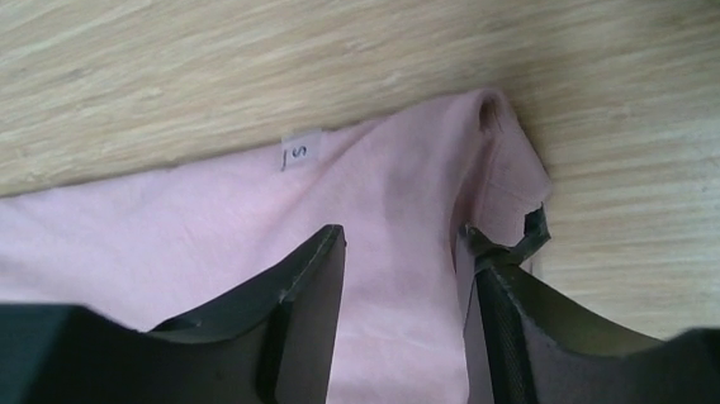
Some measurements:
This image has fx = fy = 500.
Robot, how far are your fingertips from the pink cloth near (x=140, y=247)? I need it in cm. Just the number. 19.3
